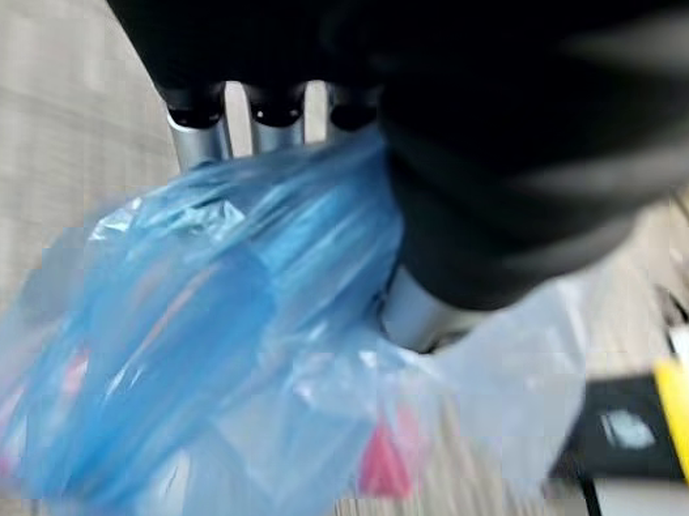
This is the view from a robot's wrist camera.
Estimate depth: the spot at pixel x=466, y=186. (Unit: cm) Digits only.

6.2

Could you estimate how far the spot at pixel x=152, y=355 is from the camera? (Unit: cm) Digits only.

11.8

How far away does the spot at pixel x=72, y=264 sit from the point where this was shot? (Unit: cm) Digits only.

12.1

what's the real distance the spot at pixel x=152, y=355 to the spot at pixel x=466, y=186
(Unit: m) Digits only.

0.101

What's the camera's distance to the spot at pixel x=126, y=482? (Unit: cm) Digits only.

12.0

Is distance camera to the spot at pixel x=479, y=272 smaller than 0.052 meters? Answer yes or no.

No.

